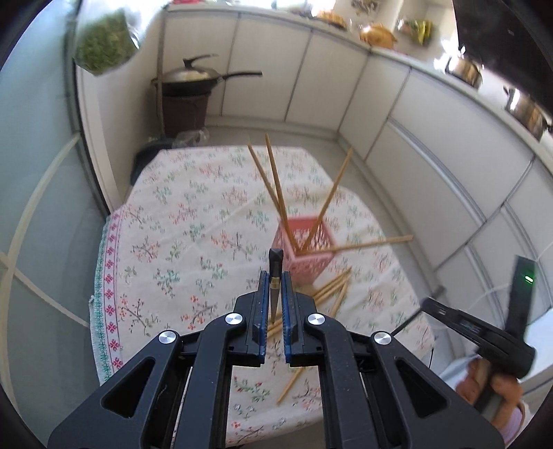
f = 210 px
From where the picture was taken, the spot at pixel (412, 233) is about 0.86 meters away.
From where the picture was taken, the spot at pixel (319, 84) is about 1.09 meters away.
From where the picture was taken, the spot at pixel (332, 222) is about 0.48 meters away.
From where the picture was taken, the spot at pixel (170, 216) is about 0.39 meters away.
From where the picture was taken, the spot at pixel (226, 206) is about 0.43 meters away.
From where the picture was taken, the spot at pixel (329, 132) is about 1.40 meters away.
